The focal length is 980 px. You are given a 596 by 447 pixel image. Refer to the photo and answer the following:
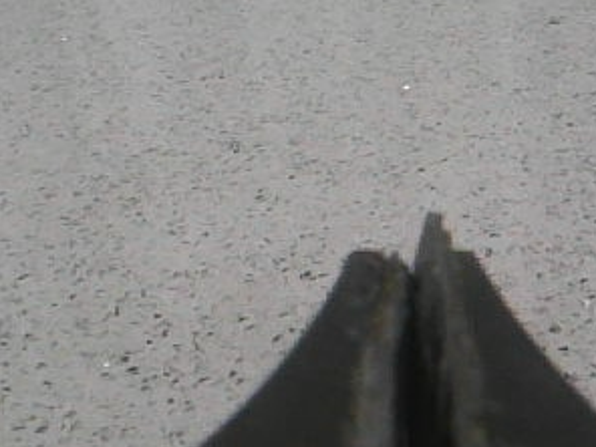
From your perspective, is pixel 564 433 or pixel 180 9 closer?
pixel 564 433

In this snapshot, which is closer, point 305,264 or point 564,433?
point 564,433

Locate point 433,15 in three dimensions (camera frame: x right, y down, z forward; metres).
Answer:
(0.059, -0.091, 0.422)

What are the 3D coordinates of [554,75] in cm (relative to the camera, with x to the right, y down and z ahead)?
(9.5, -5.4, 35.7)

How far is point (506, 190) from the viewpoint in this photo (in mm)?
291

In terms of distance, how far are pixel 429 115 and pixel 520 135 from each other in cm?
3.5

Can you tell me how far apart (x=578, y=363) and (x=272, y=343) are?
2.85 inches

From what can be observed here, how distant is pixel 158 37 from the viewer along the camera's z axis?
0.430m

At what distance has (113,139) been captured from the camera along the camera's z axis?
348mm

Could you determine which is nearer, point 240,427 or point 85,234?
point 240,427

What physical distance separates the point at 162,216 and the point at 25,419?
0.272 ft

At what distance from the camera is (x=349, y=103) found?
13.92 inches

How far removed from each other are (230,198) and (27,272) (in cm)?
6.0

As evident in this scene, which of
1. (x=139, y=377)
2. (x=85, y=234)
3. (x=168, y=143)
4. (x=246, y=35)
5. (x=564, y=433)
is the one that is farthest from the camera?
(x=246, y=35)

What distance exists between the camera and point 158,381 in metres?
0.239

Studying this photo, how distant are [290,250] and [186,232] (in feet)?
0.110

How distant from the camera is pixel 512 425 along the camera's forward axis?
8.0 cm

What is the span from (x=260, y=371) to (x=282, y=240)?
5.4 cm

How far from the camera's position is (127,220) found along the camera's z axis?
0.301 metres

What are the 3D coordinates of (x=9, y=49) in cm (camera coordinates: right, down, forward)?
(-12.3, -7.5, 43.5)

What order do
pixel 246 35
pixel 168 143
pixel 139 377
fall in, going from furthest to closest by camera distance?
pixel 246 35
pixel 168 143
pixel 139 377

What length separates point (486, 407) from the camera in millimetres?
83

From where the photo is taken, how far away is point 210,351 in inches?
9.65
